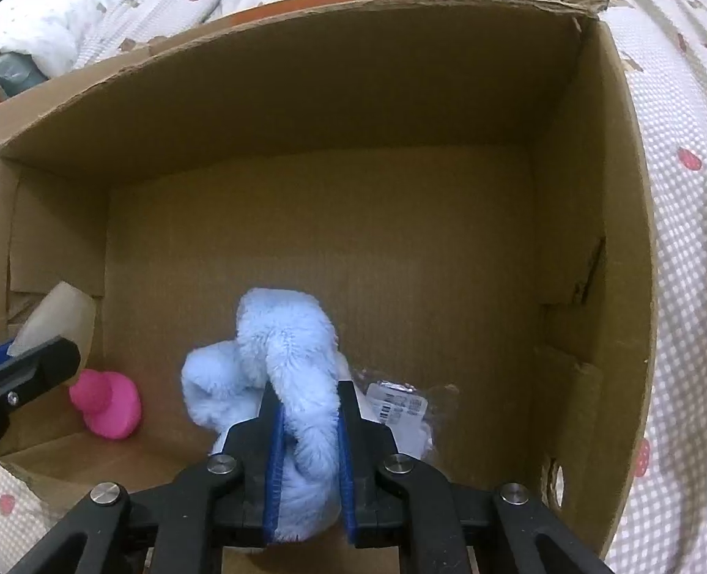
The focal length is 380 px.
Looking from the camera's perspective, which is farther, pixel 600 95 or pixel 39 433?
pixel 39 433

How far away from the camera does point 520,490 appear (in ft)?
0.22

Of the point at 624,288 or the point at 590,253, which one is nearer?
the point at 624,288

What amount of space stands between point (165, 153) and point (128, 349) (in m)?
0.13

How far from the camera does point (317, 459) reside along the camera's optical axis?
3.90 inches

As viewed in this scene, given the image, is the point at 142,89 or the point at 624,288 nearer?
the point at 624,288

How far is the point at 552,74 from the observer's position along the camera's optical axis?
10.1 cm

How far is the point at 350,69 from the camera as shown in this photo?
0.11 metres

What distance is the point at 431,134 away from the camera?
0.541 feet

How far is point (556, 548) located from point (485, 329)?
121mm

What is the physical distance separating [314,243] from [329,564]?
0.483 feet

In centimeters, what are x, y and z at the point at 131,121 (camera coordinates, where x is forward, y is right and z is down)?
(13.6, -9.7, -7.6)

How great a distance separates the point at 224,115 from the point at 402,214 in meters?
0.09

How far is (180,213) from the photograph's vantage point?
8.24 inches

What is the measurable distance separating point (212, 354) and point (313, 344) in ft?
0.17

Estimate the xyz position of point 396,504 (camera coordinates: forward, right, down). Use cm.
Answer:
(6.9, 1.0, 4.5)

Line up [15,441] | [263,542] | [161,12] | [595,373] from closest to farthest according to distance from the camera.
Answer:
[263,542]
[595,373]
[15,441]
[161,12]

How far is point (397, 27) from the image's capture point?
3.57 inches

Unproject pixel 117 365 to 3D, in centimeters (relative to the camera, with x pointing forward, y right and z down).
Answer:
(21.3, -15.8, 5.3)

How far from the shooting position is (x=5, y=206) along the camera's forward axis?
14.0 cm

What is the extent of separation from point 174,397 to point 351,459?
161 millimetres

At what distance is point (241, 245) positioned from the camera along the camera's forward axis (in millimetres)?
198

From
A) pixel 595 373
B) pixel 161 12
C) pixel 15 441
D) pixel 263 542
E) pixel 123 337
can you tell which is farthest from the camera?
pixel 161 12
